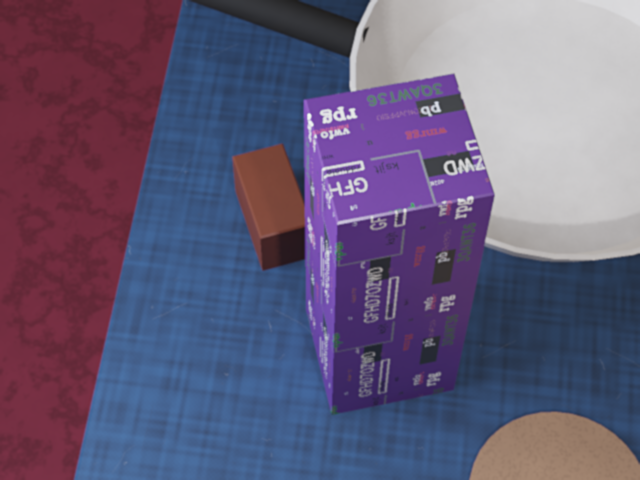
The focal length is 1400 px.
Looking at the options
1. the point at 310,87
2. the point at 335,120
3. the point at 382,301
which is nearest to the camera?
the point at 335,120

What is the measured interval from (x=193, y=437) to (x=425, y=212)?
0.224m

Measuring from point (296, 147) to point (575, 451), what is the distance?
0.242 metres

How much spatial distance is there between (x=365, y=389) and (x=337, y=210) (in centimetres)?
17.4

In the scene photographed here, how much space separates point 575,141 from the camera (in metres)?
0.824

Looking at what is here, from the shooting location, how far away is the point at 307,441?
0.733 meters

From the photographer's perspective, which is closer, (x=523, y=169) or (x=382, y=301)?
(x=382, y=301)

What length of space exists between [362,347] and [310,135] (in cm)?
12.5

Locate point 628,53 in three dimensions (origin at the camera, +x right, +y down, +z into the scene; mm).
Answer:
(189, -114, 857)

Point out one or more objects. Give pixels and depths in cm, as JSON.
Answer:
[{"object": "block", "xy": [271, 205], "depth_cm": 76.1}]

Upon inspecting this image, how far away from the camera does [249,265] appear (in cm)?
78.6

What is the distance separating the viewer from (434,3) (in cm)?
85.8

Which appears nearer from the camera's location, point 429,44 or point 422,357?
point 422,357

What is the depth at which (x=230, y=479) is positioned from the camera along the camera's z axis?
2.371 ft

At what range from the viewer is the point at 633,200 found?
2.637ft

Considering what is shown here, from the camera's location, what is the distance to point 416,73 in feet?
2.784

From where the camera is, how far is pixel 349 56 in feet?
2.691

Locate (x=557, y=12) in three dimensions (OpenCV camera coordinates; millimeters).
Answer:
(148, -142, 873)
